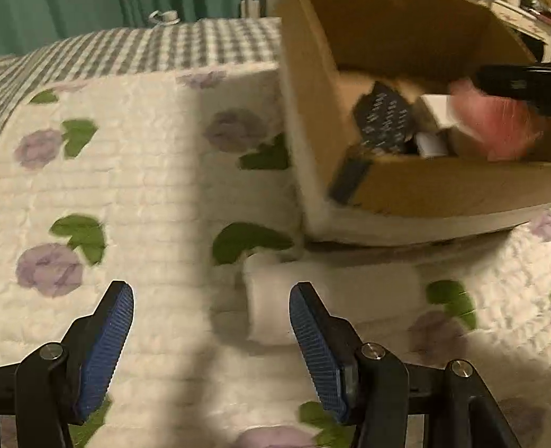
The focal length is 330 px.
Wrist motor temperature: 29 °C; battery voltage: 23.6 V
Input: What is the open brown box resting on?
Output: The open brown box is resting on a white quilted cloth with a purple flower and green leaf pattern.
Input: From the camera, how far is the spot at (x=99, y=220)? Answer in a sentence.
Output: The spot at (x=99, y=220) sits about 19.0 cm away.
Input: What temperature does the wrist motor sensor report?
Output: The wrist motor sensor reports 29 °C.
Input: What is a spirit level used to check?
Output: A spirit level is used to check whether a surface is perfectly horizontal or vertical.
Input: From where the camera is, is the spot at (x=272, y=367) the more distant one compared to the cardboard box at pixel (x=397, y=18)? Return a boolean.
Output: false
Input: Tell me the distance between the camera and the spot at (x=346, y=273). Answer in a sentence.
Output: The spot at (x=346, y=273) sits about 20.2 cm away.
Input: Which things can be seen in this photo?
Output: In view are a floral quilted cloth, an open brown box with a black item and a blurry reddish item inside, a white object on the cloth, and the dark gripper fingers.
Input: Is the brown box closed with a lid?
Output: No, the brown box is open at the top.
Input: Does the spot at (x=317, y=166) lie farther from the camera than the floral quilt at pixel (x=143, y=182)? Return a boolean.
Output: false
